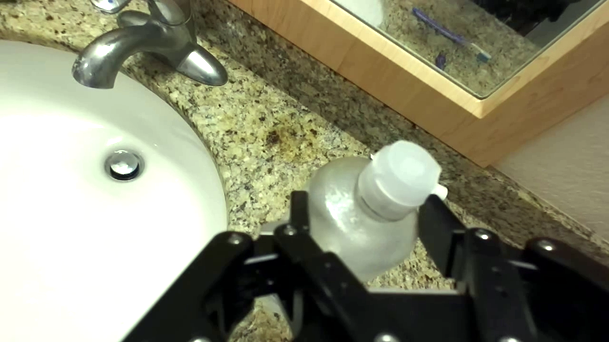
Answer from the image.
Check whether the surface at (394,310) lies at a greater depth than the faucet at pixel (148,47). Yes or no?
no
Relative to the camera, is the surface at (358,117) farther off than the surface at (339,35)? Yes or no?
yes
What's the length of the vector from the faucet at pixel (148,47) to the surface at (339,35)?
8.6 in
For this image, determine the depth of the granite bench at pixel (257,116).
18.8 in
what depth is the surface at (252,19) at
17.5 in
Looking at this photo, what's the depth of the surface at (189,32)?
17.2 in
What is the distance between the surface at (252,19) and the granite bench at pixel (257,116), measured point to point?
4.9 in
